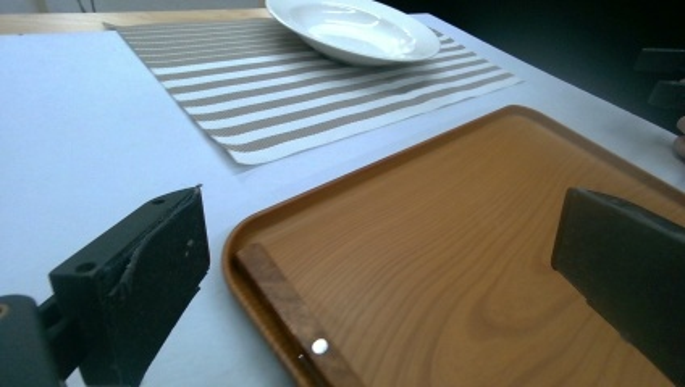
measured distance point (126, 310) to the brown wooden handle @ (283, 312) (centimetres) ... 9.8
real distance point (67, 166) to point (323, 45) (centimetres) ... 24.4
camera range to the brown wooden handle @ (283, 312) (centimetres) ... 15.3
point (139, 112) to point (125, 168) straight line (centimetres) ... 6.4
distance from point (94, 121) to point (378, 337) (centimetres) ... 23.3
point (323, 45) behind point (94, 121) (depth) (centimetres) ... 11.3
point (139, 112) depth value (centimetres) ... 25.6
more distant: point (378, 337) or point (126, 310) ... point (378, 337)
